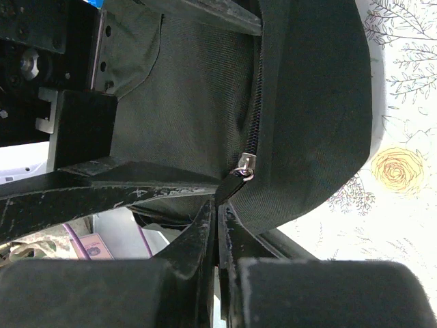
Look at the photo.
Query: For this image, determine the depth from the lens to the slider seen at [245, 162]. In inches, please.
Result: 6.0 inches
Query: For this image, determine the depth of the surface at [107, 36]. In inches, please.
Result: 6.7 inches
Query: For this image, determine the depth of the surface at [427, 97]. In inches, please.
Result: 7.8 inches
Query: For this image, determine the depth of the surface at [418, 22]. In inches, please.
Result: 7.7 inches
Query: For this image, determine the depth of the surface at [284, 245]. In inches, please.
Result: 12.2 inches
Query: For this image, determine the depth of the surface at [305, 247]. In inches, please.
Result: 11.6 inches
